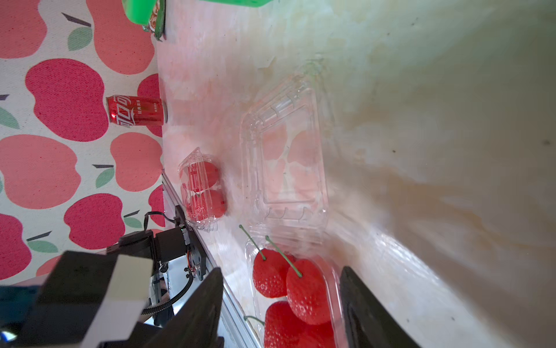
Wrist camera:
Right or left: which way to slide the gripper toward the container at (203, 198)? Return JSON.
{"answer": "left"}
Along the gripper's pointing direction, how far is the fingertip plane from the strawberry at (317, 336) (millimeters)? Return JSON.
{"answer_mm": 6}
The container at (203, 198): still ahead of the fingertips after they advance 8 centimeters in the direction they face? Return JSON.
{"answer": true}
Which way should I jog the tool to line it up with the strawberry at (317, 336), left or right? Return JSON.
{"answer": "right"}
